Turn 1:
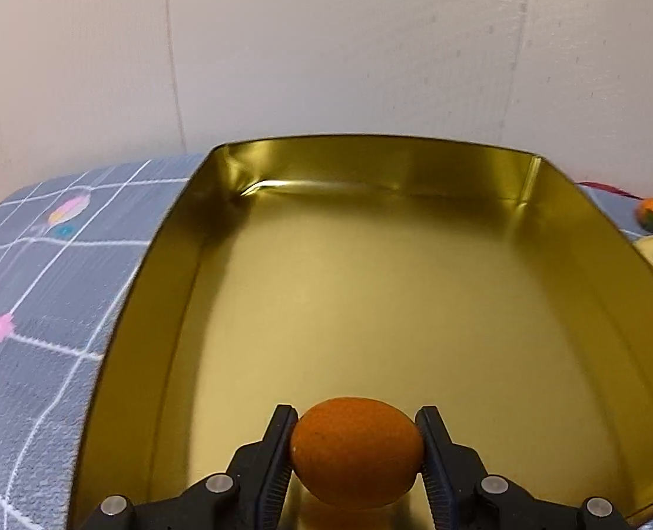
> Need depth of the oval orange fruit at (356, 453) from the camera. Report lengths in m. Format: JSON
{"estimate_m": 0.085}
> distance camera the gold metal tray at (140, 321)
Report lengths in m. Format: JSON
{"estimate_m": 0.145}
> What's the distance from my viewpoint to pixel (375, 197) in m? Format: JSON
{"estimate_m": 0.295}
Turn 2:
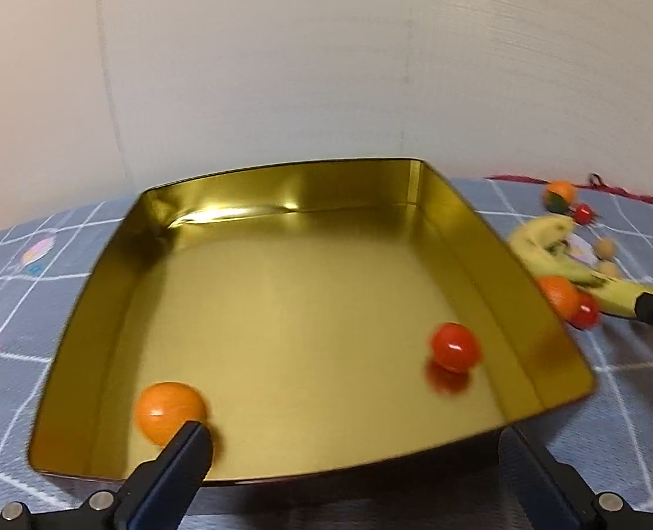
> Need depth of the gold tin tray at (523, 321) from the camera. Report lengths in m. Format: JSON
{"estimate_m": 0.199}
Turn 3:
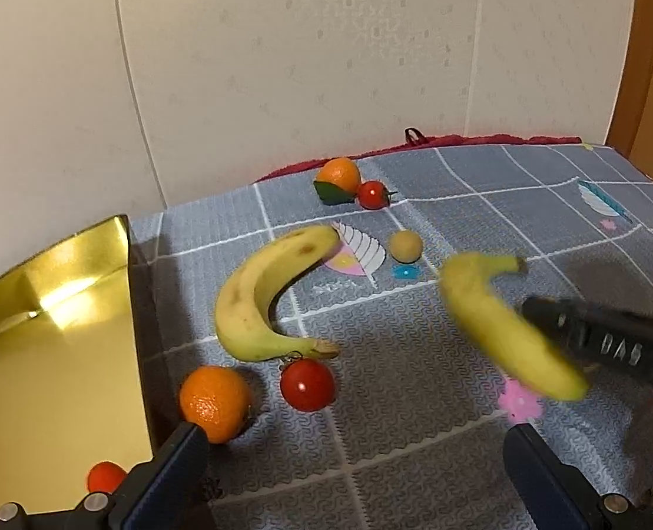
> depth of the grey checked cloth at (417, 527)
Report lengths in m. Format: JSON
{"estimate_m": 0.131}
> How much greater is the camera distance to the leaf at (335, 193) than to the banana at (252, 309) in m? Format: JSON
{"estimate_m": 0.120}
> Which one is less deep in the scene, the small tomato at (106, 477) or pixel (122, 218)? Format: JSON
{"estimate": "small tomato at (106, 477)"}
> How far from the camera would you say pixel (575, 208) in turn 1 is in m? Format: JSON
{"estimate_m": 0.228}
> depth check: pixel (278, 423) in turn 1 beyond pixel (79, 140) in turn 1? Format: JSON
{"estimate": false}
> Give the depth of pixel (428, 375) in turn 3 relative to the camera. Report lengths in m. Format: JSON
{"estimate_m": 0.196}
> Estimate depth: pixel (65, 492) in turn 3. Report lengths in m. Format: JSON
{"estimate_m": 0.143}
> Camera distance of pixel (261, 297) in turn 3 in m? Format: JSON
{"estimate_m": 0.226}
